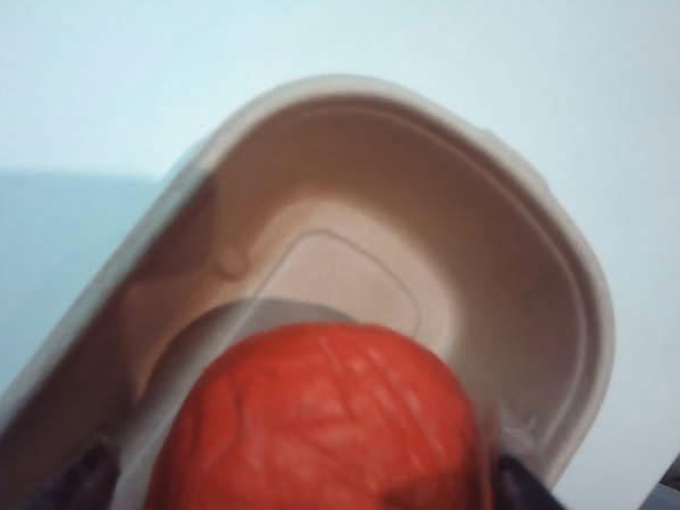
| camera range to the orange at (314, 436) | 8.9 centimetres |
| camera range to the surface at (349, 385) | 9.5 centimetres |
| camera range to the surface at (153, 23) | 14.4 centimetres |
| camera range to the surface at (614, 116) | 18.4 centimetres |
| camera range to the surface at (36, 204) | 13.8 centimetres |
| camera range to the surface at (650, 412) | 19.3 centimetres |
